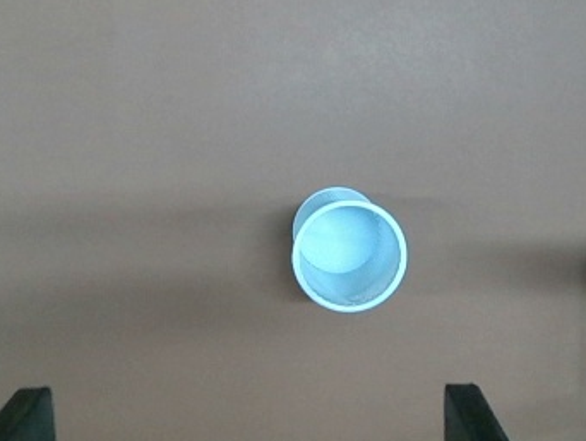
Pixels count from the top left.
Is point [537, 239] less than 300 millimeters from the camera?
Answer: no
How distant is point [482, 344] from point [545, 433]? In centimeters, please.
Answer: 10.9 centimeters
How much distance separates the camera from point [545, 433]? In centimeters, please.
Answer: 65.4 centimeters
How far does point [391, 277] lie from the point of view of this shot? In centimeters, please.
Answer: 53.1 centimeters
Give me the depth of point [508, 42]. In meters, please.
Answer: 0.589 meters
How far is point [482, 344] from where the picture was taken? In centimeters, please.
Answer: 63.8 centimeters
